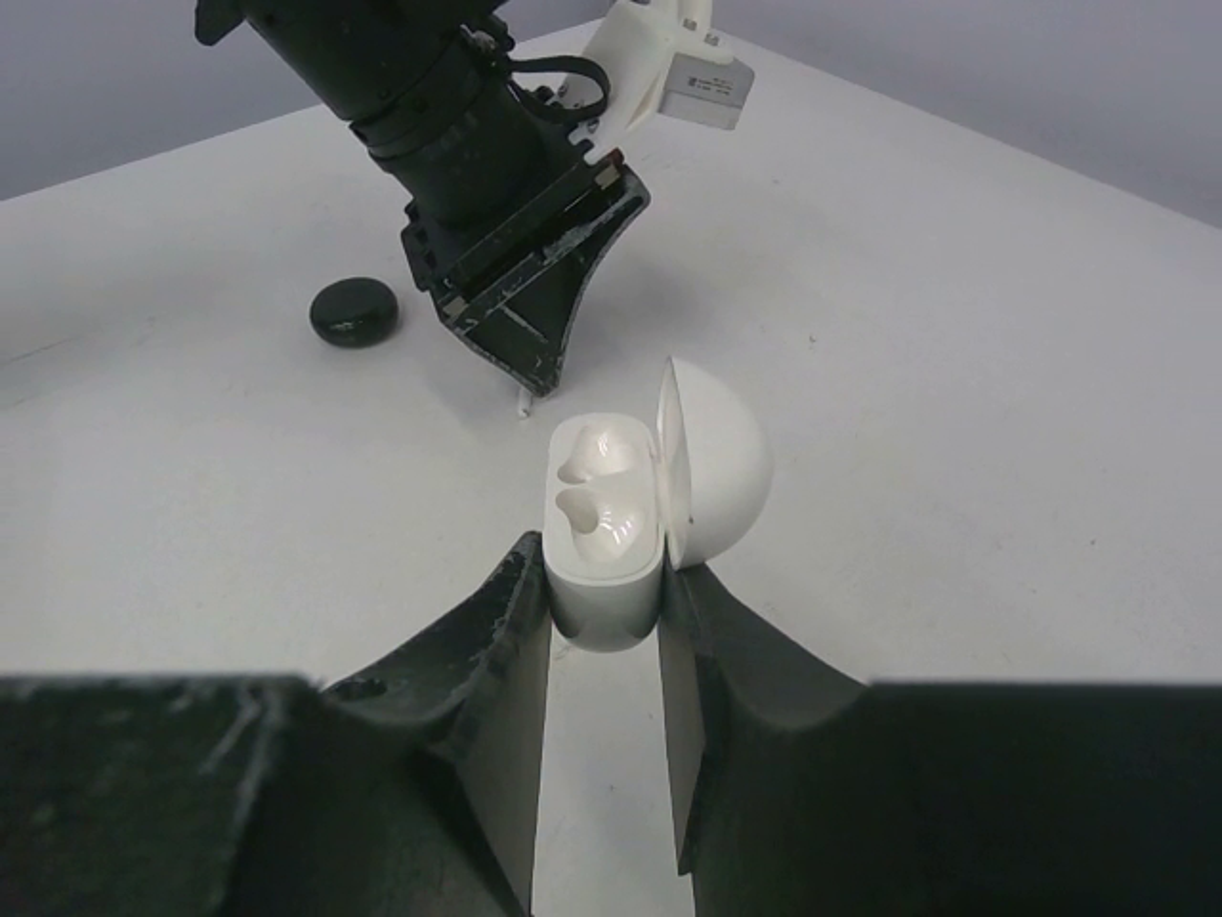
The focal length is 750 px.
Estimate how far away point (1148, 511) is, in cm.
33.1
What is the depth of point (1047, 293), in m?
0.44
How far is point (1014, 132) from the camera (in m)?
0.57
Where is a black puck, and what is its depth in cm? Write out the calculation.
Location: (354, 314)
Endpoints: (310, 312), (398, 312)
Apparent span = 398 - 310 = 88 px
True span ≈ 4.8 cm
Depth = focal length · true span / apparent span = 750 · 4.8 / 88 = 40.9 cm
